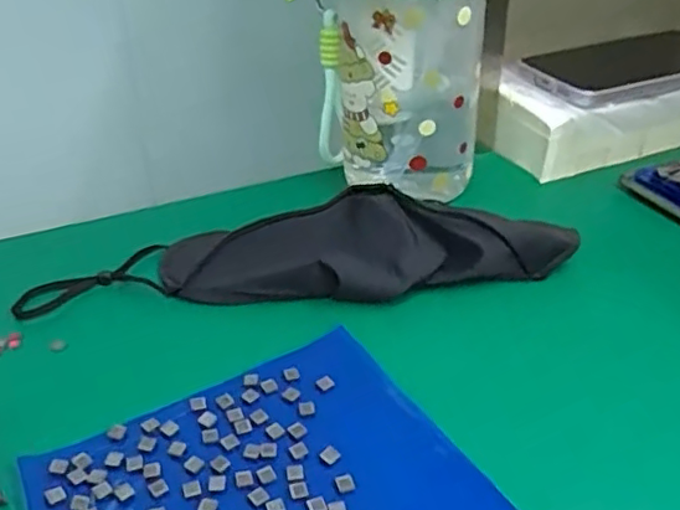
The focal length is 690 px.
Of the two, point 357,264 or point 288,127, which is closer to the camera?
point 357,264

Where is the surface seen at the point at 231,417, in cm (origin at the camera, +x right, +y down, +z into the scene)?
(-4.5, 6.8, 28.4)

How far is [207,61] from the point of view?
2.703 ft

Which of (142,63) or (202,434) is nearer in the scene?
(202,434)

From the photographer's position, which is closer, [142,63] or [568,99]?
[568,99]

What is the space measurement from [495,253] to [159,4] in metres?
0.573

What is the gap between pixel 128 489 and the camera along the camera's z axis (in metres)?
0.255

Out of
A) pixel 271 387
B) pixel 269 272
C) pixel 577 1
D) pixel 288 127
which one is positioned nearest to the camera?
pixel 271 387

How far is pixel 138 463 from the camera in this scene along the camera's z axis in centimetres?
26.5

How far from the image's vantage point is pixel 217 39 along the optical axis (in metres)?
0.811

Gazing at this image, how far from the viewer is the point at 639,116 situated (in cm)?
46.2

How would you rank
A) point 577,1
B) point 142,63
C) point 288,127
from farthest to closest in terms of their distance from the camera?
point 288,127
point 142,63
point 577,1

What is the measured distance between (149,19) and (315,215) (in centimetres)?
50.7

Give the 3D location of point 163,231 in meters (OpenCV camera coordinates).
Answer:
(-0.114, -0.015, 0.437)

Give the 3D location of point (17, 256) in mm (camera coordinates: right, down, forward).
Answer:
(-193, 1, 403)

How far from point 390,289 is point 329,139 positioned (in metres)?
0.159

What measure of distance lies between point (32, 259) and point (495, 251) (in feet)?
0.874

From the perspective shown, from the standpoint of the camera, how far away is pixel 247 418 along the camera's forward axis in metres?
0.283

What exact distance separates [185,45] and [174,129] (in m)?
0.110

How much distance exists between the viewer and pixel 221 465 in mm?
263

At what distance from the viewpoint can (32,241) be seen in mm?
408

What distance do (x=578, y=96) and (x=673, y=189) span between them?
0.082 meters

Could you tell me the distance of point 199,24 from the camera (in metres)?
0.795
